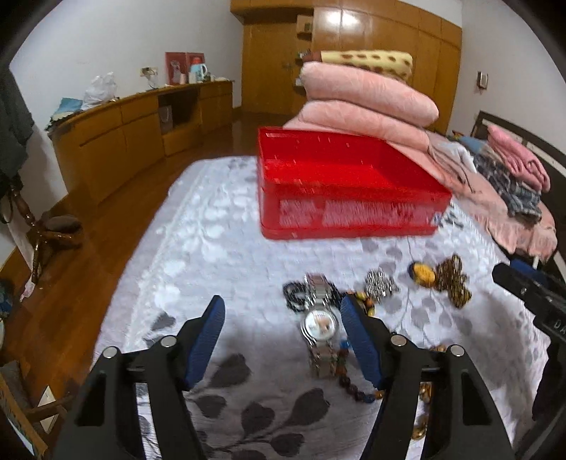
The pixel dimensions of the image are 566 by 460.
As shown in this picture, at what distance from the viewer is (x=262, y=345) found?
5.66 inches

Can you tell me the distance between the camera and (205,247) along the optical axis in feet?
0.70

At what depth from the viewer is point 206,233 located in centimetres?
22.8

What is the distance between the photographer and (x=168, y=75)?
61.14 inches

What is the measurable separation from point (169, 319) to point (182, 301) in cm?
2.0

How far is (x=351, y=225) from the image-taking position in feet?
0.73

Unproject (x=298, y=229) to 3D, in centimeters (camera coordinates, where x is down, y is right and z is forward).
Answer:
(-1.2, 1.6, 21.9)

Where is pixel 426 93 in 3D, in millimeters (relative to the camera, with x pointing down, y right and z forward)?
(-2190, 2131, 2136)

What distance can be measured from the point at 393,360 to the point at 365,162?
42.3 centimetres

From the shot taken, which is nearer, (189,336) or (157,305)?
(189,336)

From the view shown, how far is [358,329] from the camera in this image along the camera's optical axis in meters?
0.09

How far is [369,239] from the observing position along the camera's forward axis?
0.24 metres

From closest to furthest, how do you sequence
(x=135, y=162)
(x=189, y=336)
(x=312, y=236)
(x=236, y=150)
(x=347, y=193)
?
(x=189, y=336), (x=347, y=193), (x=312, y=236), (x=135, y=162), (x=236, y=150)

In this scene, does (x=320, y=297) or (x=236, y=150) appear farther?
(x=236, y=150)

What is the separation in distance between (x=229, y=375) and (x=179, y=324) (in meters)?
0.06

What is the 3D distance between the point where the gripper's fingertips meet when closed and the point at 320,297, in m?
0.04

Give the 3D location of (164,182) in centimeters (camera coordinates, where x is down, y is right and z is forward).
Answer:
(-40.2, -81.2, 129.0)

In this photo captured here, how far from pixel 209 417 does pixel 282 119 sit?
3440 mm

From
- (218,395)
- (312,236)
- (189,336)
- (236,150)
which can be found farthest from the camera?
(236,150)

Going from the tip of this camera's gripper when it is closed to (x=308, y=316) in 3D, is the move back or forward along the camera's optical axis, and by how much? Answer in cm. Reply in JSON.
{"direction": "forward", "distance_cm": 2.3}

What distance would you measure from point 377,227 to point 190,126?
203.2 centimetres

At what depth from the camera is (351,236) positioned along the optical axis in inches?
9.29

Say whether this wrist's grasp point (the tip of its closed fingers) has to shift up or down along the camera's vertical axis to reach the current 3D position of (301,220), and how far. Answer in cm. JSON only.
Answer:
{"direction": "up", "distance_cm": 5.5}

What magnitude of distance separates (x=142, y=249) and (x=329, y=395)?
0.23 meters

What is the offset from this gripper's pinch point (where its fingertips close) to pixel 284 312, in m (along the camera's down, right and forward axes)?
(0.022, 0.001, 0.036)

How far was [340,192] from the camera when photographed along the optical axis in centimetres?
19.5

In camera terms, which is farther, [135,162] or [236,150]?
[236,150]
